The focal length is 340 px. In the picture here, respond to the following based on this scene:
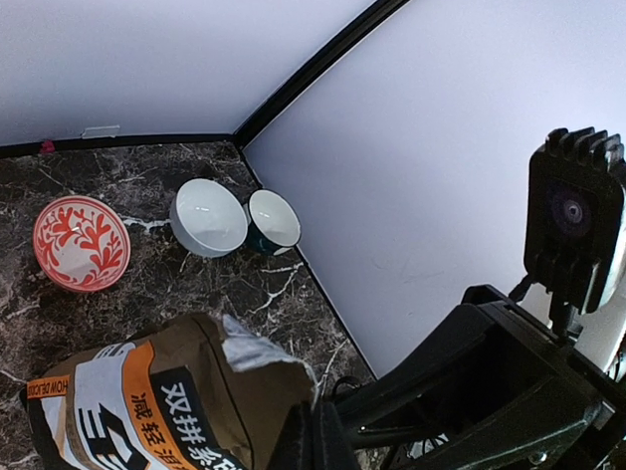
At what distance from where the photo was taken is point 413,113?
581 millimetres

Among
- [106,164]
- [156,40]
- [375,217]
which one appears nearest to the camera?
[156,40]

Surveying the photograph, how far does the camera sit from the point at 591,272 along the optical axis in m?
0.09

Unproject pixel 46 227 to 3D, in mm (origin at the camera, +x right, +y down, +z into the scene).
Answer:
(-289, -8, 292)

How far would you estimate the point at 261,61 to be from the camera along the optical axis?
554 mm

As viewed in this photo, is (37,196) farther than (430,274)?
No

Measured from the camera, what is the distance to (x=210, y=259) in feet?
1.65

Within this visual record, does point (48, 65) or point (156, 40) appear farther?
point (156, 40)

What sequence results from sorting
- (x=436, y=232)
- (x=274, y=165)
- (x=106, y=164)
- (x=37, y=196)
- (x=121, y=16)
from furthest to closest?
1. (x=274, y=165)
2. (x=436, y=232)
3. (x=106, y=164)
4. (x=37, y=196)
5. (x=121, y=16)

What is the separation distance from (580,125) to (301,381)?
0.62 m

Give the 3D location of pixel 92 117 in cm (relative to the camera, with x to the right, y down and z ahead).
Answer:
(-33.0, -17.6, 41.8)

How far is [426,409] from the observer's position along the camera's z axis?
0.438ft

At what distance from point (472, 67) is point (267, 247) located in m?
0.48

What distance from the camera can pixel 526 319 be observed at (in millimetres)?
127

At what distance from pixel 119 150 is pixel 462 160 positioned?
0.57m

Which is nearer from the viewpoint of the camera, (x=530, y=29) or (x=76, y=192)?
(x=76, y=192)

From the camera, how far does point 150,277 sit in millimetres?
412

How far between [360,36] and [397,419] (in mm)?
648

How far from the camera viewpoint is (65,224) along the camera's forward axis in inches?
12.68

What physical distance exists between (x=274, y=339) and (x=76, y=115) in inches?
17.96

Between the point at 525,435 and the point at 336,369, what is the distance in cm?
54.0

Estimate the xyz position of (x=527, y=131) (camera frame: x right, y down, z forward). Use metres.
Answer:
(0.369, -0.176, 0.488)

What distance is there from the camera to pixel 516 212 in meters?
0.53
